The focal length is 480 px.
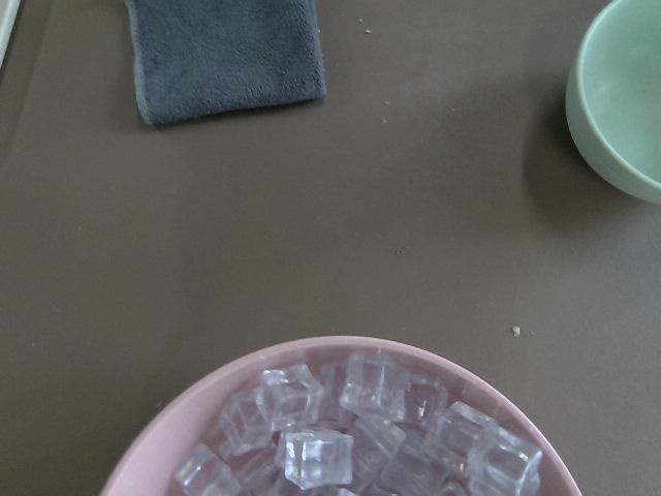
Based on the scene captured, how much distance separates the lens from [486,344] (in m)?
0.287

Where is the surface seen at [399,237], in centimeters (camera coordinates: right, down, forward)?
(4.3, -0.6, 30.1)

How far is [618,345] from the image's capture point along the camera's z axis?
28.5cm

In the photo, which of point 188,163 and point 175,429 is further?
point 188,163

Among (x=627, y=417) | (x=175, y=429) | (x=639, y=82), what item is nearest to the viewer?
(x=175, y=429)

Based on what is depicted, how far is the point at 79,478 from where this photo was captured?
0.276 metres

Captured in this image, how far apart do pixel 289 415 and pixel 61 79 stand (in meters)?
0.278

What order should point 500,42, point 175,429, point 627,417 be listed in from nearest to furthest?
point 175,429, point 627,417, point 500,42

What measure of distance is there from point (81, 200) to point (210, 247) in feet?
0.300

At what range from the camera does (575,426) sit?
0.277m

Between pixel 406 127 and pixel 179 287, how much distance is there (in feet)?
0.588

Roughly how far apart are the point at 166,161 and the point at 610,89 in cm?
28.8

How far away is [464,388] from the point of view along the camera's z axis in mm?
196

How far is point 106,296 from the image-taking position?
29.8cm

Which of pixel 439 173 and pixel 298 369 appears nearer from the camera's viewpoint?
pixel 298 369

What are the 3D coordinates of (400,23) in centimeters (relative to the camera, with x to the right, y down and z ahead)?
(4.8, -15.5, 33.2)

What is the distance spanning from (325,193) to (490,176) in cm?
10.6

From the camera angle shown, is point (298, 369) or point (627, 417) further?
point (627, 417)

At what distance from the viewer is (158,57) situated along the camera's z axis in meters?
0.319

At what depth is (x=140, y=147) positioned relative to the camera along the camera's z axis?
0.317m

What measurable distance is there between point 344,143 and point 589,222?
16.3 cm

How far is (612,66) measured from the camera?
293mm

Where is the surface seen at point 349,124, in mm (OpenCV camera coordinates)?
(12, -81, 317)
